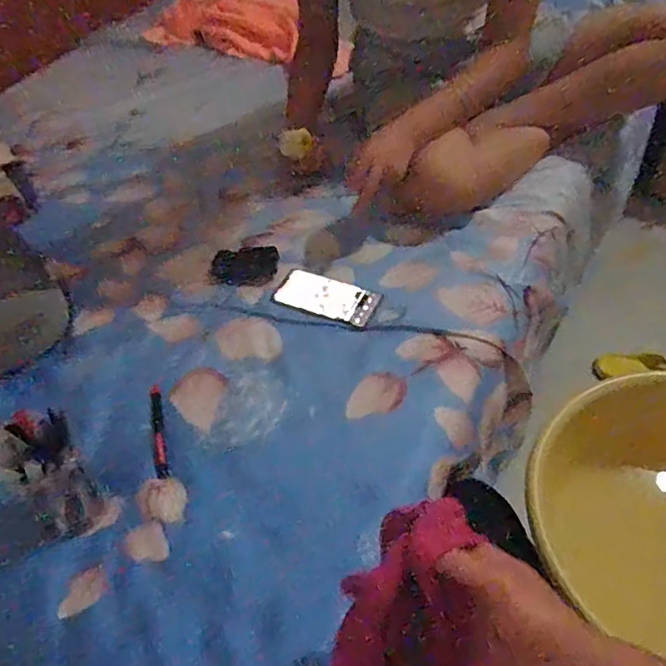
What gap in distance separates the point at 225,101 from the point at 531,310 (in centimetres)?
115.5

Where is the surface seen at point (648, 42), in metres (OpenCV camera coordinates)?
(0.510, -0.470, 0.901)

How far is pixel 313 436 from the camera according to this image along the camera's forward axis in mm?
688

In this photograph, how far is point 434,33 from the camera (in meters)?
1.01

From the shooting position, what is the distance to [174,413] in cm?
71.0

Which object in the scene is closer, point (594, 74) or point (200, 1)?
point (594, 74)

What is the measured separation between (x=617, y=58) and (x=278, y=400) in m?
0.80

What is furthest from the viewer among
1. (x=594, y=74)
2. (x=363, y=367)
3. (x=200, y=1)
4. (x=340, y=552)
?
(x=200, y=1)

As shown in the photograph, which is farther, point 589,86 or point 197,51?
point 197,51

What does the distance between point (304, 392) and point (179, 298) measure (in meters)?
0.29

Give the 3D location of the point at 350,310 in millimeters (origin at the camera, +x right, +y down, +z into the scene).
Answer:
(25, -32, 819)

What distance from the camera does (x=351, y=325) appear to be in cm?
79.9

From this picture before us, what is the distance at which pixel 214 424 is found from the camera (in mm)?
697

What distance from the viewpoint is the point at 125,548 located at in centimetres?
59.3

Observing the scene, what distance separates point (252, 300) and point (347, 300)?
0.15 meters

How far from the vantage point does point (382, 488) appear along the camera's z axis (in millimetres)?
643

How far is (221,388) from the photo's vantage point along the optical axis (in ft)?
2.43

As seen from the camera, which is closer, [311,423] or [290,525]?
[290,525]

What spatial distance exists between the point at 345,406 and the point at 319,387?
0.05m

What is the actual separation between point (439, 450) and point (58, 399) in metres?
0.49

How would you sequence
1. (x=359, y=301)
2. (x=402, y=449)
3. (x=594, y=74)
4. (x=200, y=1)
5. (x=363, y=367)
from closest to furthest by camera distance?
(x=402, y=449) < (x=363, y=367) < (x=359, y=301) < (x=594, y=74) < (x=200, y=1)

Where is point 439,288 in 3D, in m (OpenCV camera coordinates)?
(0.158, -0.066, 0.822)

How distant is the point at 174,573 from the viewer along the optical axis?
0.58 metres
